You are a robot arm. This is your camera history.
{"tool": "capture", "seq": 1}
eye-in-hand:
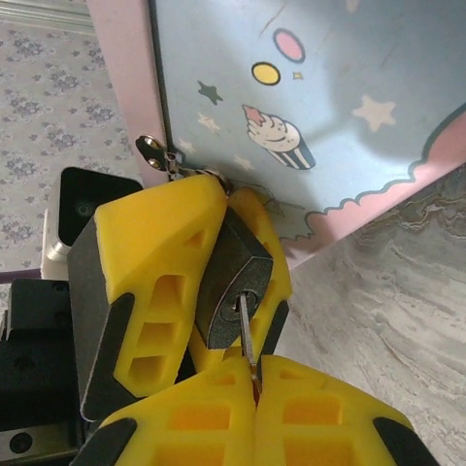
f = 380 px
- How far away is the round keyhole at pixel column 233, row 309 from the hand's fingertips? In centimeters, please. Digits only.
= 1.8
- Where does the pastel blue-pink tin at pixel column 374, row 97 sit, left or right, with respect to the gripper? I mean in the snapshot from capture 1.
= right
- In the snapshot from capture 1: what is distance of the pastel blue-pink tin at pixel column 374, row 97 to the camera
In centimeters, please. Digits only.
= 6.2
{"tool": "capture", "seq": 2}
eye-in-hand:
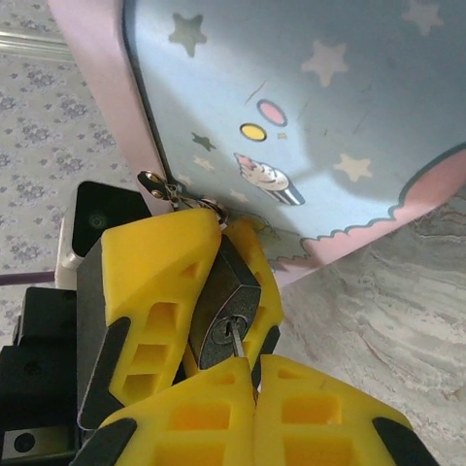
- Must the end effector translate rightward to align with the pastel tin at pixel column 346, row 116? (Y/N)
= Y
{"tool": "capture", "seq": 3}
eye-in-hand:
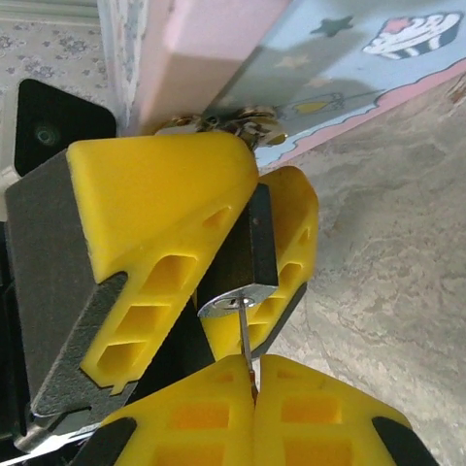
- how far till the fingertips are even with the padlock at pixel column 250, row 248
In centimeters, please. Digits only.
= 1.3
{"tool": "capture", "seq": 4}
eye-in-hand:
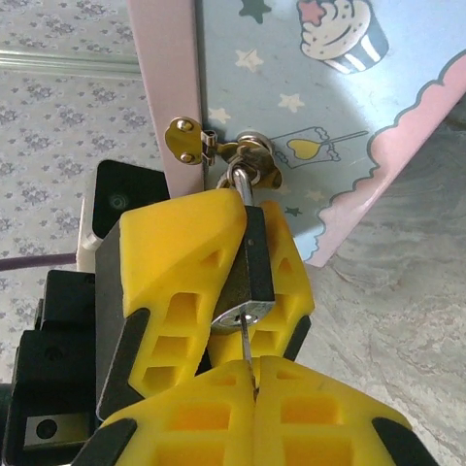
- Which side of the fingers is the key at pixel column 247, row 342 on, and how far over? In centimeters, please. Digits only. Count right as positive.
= -0.2
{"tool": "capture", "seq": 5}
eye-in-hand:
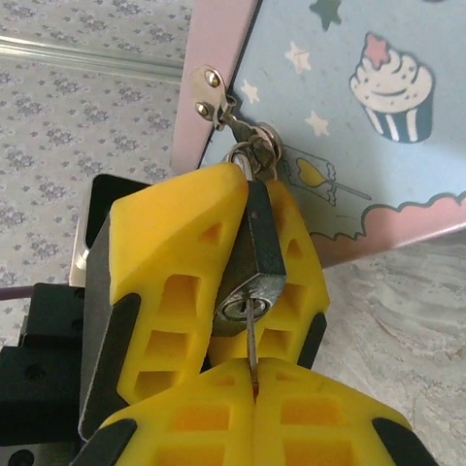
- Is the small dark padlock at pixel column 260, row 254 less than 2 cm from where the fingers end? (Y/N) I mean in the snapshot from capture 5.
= N
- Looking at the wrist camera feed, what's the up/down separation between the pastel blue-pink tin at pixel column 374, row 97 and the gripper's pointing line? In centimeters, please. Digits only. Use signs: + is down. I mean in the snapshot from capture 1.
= -6.6
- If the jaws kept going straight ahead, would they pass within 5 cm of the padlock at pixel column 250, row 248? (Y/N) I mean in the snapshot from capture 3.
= Y
